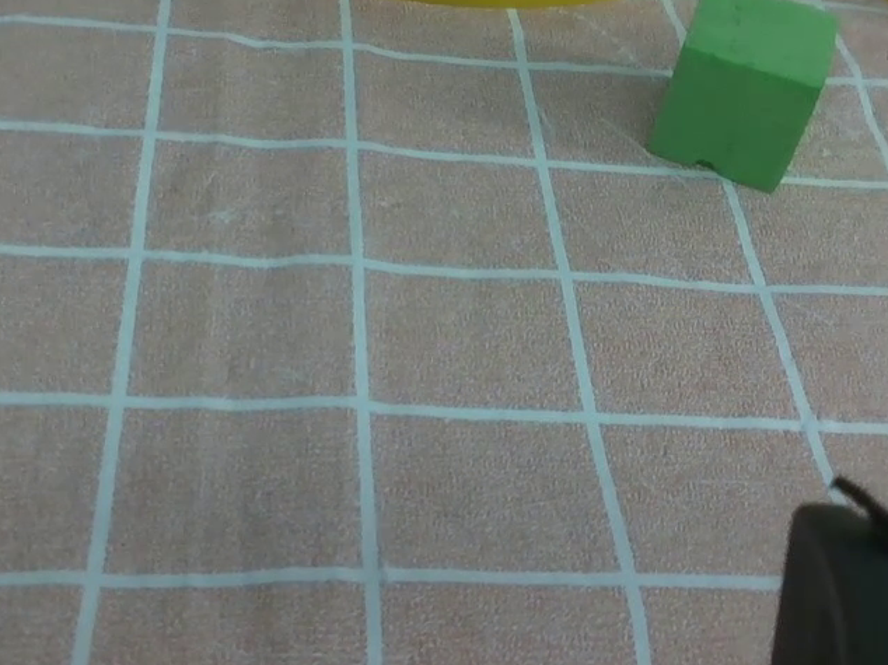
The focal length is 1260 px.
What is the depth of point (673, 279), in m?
0.283
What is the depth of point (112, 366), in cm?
24.3
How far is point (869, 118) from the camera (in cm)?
33.6
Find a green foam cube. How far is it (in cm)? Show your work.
Pixel: (752, 67)
Endpoints: (677, 61), (814, 109)
Size in pixels = sqrt((814 - 677)^2 + (109 - 61)^2) = 145 px
True size ≈ 3.3 cm
Distance = focal length * true size / size in pixels = 1260 * 3.3 / 145 = 28.7 cm
